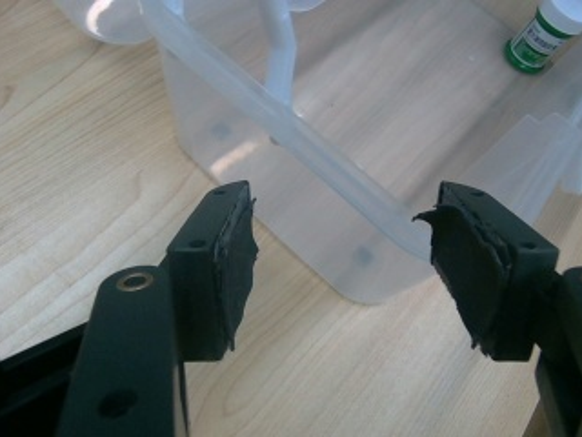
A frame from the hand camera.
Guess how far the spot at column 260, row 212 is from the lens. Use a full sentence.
In this image, the depth of the spot at column 260, row 212 is roughly 226 millimetres.

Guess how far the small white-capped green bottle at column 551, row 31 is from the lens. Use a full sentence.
In this image, the depth of the small white-capped green bottle at column 551, row 31 is roughly 293 millimetres.

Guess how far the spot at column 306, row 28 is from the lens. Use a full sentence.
In this image, the depth of the spot at column 306, row 28 is roughly 308 millimetres.

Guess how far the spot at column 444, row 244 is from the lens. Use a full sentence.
In this image, the depth of the spot at column 444, row 244 is roughly 101 millimetres.

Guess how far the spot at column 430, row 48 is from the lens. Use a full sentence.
In this image, the depth of the spot at column 430, row 48 is roughly 322 millimetres.

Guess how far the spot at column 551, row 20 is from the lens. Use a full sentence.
In this image, the depth of the spot at column 551, row 20 is roughly 287 millimetres.

